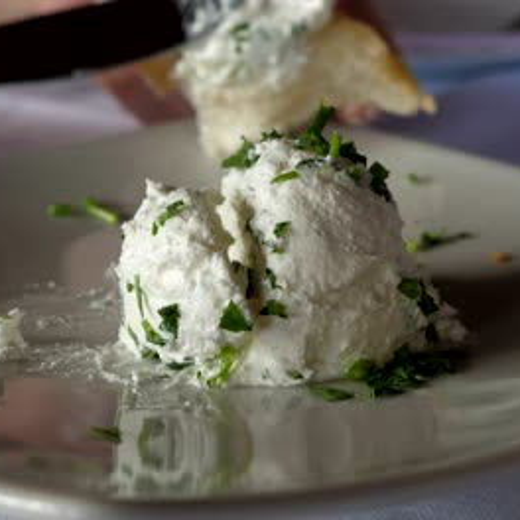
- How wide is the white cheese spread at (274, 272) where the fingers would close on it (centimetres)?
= 6.0
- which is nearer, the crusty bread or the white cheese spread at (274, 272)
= white cheese spread
